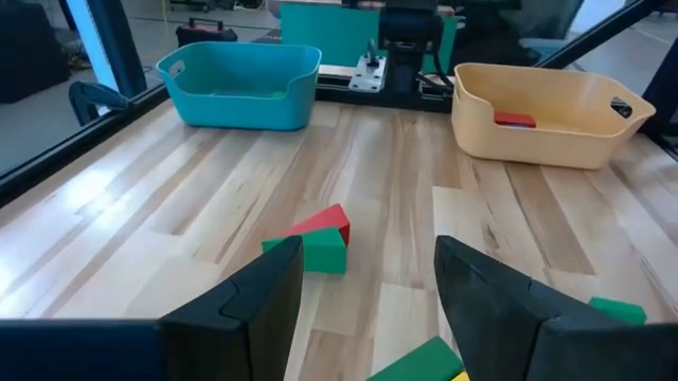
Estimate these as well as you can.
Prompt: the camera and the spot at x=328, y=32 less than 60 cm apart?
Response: no

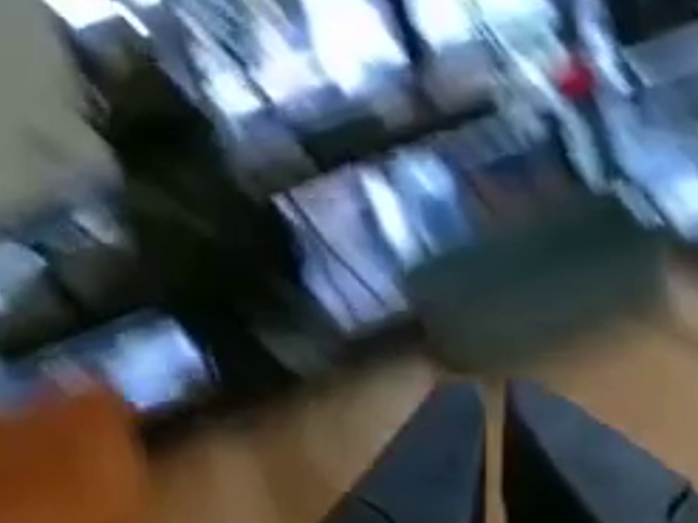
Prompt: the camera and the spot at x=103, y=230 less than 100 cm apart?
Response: yes

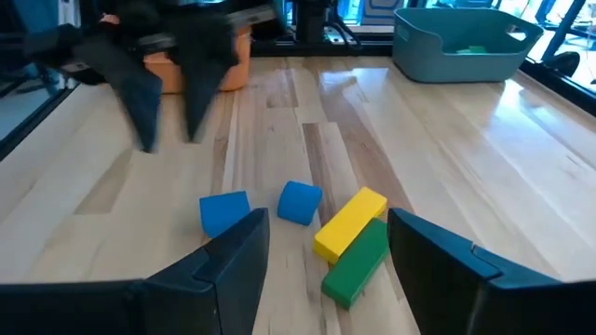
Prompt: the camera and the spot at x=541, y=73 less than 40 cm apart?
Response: no

